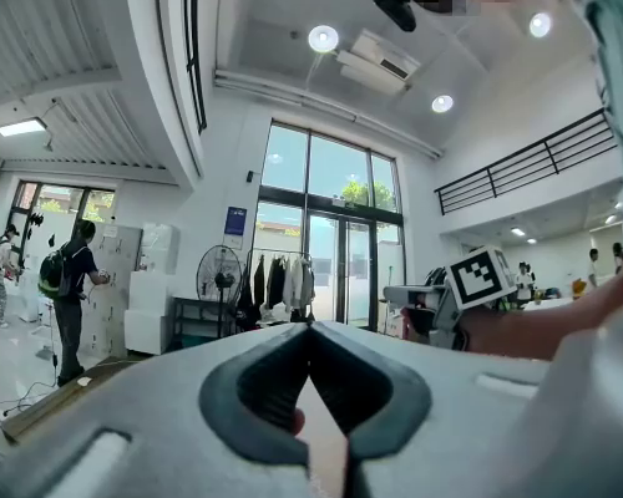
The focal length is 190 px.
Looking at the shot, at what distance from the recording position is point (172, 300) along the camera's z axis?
2.089 metres

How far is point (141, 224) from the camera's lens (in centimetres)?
222.8

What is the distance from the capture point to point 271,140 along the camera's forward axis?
3.431 m

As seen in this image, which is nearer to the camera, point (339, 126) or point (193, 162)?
point (193, 162)

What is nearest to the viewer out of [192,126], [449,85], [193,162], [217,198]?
[192,126]

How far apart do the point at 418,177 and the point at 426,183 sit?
37.5 cm

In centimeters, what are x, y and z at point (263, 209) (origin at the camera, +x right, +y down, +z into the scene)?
(-86.1, -69.9, 324.3)

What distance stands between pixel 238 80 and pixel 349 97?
2.670m

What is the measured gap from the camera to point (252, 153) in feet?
9.838

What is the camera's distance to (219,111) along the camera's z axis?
111.00 inches

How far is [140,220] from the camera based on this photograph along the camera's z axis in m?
2.226

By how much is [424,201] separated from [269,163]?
396.9cm

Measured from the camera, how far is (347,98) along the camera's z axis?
12.243ft

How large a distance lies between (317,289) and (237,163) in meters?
2.671

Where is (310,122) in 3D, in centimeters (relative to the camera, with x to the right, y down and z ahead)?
(-1.0, -276.6, 358.1)

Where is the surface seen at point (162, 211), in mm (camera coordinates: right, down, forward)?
(-2264, -541, 2366)

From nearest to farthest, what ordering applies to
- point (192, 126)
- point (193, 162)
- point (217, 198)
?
point (192, 126) → point (193, 162) → point (217, 198)

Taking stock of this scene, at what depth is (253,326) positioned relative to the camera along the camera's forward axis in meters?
2.544

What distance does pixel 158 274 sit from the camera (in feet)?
6.243

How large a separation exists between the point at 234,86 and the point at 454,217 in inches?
233.08

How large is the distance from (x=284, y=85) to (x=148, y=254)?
373.7 centimetres

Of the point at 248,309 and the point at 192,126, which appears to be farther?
the point at 248,309

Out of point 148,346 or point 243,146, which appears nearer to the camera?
point 148,346
